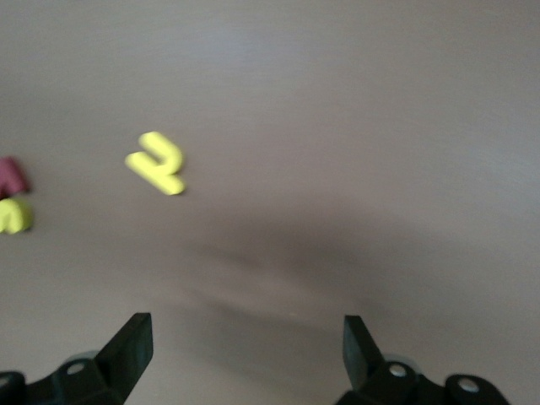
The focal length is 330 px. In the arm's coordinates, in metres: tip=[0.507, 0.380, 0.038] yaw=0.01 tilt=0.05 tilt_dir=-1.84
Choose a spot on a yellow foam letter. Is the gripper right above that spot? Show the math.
Yellow foam letter: pixel (15, 213)
Going straight down, the gripper lands at: (255, 286)
Offset right in the image ≈ -0.139 m
Offset up in the image ≈ 0.051 m
Image right, in the arm's axes = (cos(yaw), sin(yaw)) = (cos(0.01), sin(0.01)) = (1.000, 0.010)
Image up, in the arm's axes = (-sin(yaw), cos(yaw)) = (-0.010, 1.000)
Move = offset right × image right + offset up × image up = -0.139 × (1.000, 0.010) + 0.051 × (-0.010, 1.000) = (-0.140, 0.050) m
Target = tip + move = (0.507, 0.380) + (-0.140, 0.050) = (0.367, 0.430) m
Length of the move = √((-0.140)² + 0.050²) = 0.149 m
Lined up (within 0.02 m)? 0.149 ≥ 0.02, so no
